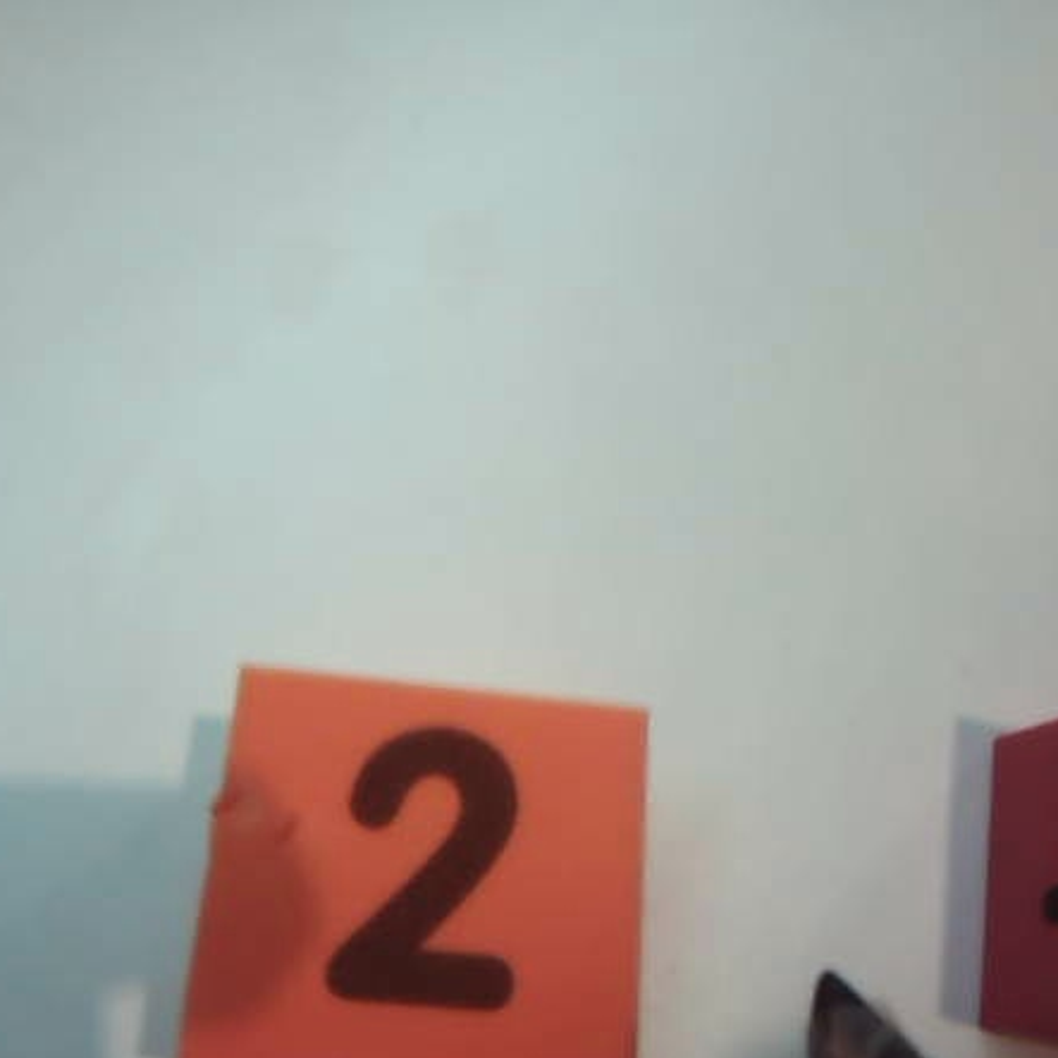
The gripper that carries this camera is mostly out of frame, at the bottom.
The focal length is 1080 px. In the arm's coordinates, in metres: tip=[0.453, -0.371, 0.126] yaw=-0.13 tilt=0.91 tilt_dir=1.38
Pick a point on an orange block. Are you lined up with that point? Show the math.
Orange block: pixel (414, 968)
Spot straight below the gripper: (381, 1014)
Gap right in the image ≈ 0.003 m
Gap up in the image ≈ 0.004 m
Image right, in the arm's axes = (cos(yaw), sin(yaw)) = (cos(-0.13), sin(-0.13)) = (0.992, -0.130)
Image up, in the arm's axes = (-sin(yaw), cos(yaw)) = (0.130, 0.992)
Move = gap right × image right + gap up × image up = 0.003 × (0.992, -0.130) + 0.004 × (0.130, 0.992) = (0.003, 0.004) m
Goal = tip + move = (0.453, -0.371) + (0.003, 0.004) = (0.456, -0.367) m
Length of the move = √(0.003² + 0.004²) = 0.005 m
Lined up (within 0.02 m)? 0.005 < 0.02, so yes
